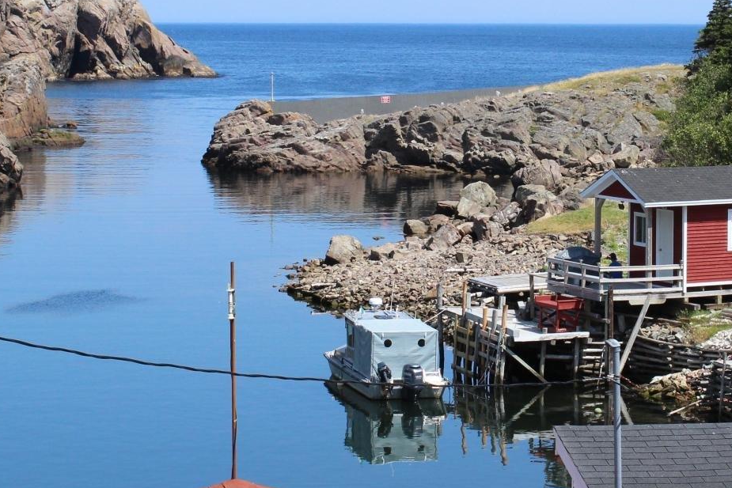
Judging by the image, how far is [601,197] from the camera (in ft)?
165

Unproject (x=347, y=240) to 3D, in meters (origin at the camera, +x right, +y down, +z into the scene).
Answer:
(-0.87, -0.15, 72.89)

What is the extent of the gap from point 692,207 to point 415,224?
3238cm

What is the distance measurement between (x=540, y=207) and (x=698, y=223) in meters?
29.2

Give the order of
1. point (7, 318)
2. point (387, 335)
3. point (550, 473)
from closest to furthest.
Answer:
point (550, 473) → point (387, 335) → point (7, 318)

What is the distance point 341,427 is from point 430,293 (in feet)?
52.3

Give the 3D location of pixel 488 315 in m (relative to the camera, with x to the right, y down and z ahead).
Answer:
(4.15, 2.41, 53.12)

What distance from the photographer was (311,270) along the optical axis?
71.1 m

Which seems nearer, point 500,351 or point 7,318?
point 500,351

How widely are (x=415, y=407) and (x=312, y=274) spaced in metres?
21.6

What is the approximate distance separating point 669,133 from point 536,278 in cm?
2507

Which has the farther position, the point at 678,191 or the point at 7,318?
the point at 7,318

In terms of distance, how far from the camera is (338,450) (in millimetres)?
44608

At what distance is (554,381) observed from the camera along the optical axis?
51.7 metres

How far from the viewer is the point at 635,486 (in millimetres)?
19968

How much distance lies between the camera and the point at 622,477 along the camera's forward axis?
20.1m

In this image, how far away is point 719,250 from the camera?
159 feet

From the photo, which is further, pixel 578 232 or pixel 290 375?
pixel 578 232

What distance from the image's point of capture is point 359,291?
215 ft

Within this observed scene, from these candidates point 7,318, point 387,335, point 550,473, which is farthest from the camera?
point 7,318

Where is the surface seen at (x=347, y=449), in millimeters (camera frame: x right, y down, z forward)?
(-506, 5833, 44815)

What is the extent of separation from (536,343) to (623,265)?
12.8ft

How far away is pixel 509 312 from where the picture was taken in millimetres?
54894
